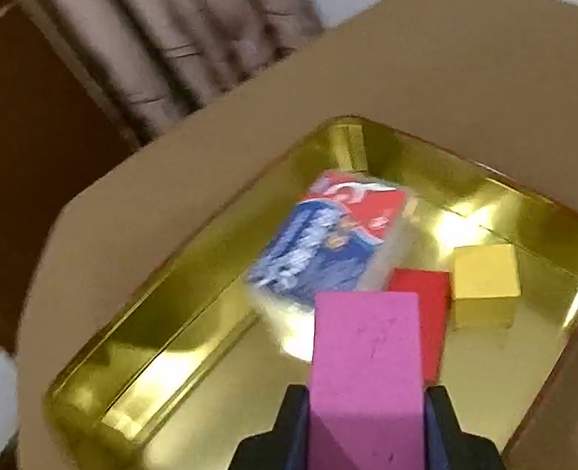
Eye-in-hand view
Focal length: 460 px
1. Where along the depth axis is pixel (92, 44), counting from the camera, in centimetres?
70.4 centimetres
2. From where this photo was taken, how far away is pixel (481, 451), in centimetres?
8.1 centimetres
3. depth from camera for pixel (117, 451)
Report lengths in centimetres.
24.1 centimetres
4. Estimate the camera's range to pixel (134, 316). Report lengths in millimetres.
253 millimetres
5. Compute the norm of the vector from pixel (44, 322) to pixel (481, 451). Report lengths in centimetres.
39.7 centimetres
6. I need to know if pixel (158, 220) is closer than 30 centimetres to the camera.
no
